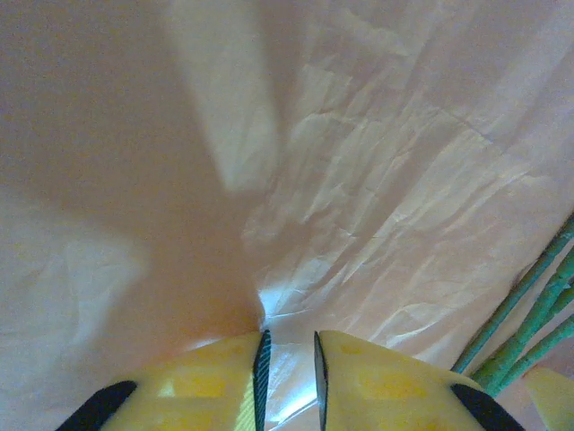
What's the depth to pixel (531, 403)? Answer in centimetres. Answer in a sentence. From where the picture was taken, pixel (531, 403) is about 22.9 centimetres away.
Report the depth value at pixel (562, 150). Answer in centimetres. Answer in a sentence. In camera coordinates, pixel (562, 150) has a depth of 10.1 centimetres.
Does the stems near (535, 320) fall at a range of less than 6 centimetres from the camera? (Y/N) N
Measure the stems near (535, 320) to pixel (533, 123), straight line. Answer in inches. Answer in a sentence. Pixel (533, 123) lies at a distance from the stems near (535, 320) of about 4.2 inches.
